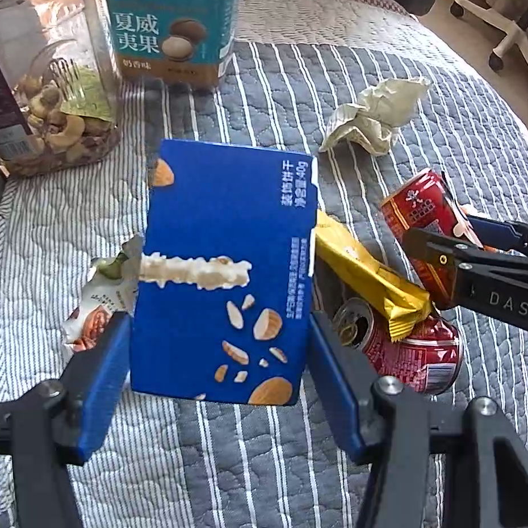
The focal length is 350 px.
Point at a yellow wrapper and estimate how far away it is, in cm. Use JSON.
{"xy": [404, 303], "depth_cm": 17.6}
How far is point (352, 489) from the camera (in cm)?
17.4
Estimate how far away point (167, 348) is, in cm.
10.9
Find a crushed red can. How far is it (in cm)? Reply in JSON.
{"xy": [426, 359], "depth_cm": 17.9}
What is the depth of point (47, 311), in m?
0.198
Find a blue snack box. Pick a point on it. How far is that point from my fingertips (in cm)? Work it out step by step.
Where the fingertips would meet: pixel (216, 322), depth ≈ 13.1 cm
Blue snack box: pixel (227, 259), depth ≈ 11.4 cm
Ahead = object depth − fingertip depth = 11.4 − 13.1 = -1.7 cm
Right of the fingertips ≈ 0.4 cm
Down from the fingertips ≈ -2.5 cm
Straight-line distance = √(ahead² + right² + down²) = √((-1.7)² + 0.4² + (-2.5)²) = 3.0 cm
